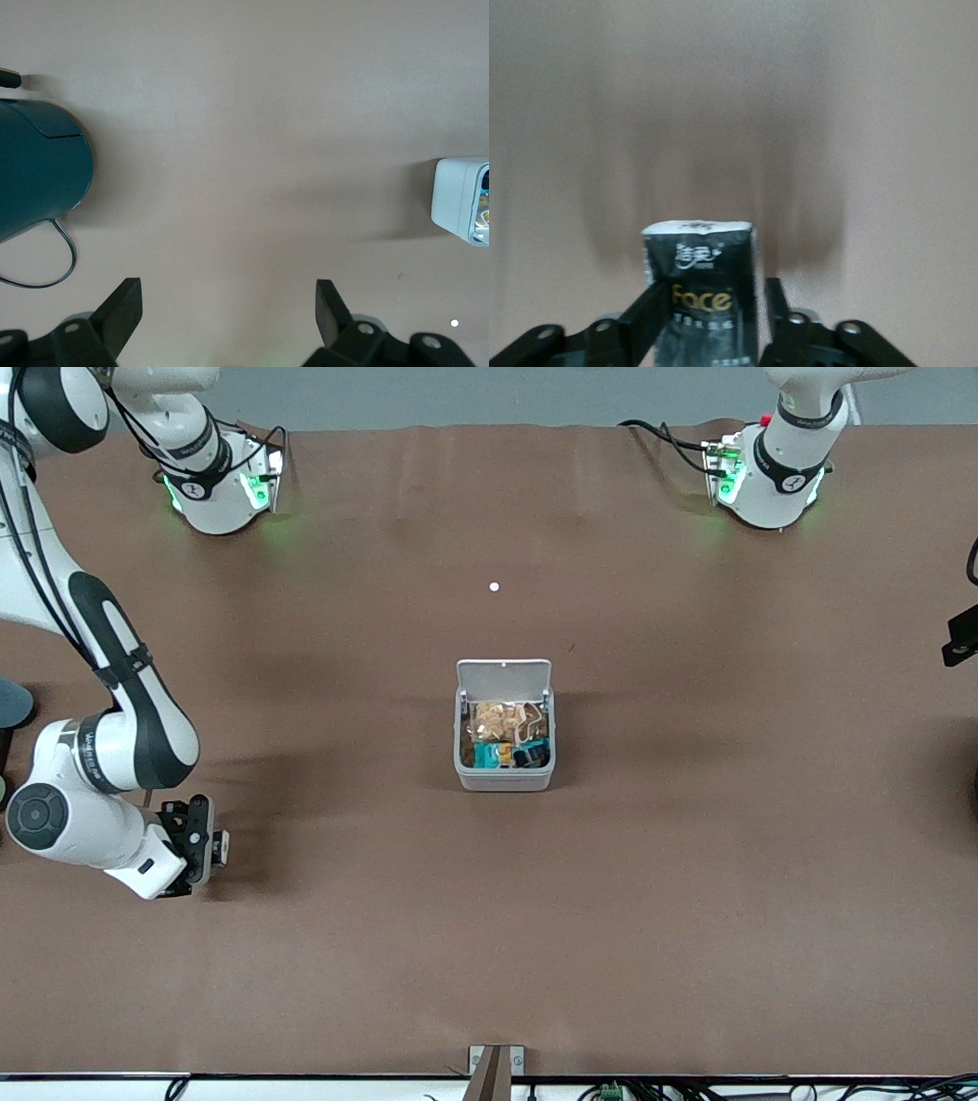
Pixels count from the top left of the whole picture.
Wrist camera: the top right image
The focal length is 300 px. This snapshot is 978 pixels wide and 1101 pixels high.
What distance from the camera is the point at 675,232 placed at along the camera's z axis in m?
0.130

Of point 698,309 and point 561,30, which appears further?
point 561,30

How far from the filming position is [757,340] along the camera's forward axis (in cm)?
13.7

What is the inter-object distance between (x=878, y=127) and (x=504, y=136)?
19.9 centimetres

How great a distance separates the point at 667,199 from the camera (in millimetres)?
157

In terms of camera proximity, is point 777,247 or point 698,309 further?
point 777,247

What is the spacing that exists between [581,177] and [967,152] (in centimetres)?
20.1

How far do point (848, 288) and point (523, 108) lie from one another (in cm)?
19.8

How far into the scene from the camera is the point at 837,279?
0.156 metres

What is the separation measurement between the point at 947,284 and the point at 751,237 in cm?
11.0

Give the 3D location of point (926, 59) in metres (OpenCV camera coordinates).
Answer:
(0.096, -0.063, 0.147)

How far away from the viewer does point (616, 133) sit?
15.6cm

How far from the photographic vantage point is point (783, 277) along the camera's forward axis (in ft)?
0.515

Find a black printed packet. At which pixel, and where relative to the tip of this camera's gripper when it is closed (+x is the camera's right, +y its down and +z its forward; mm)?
(704,260), offset (-3, -27, -36)

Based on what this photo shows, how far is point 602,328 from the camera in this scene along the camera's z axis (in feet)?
0.363

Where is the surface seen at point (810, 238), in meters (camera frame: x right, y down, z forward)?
(0.039, 0.028, 0.155)

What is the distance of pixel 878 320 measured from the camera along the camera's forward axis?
156mm

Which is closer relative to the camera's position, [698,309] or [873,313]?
[698,309]
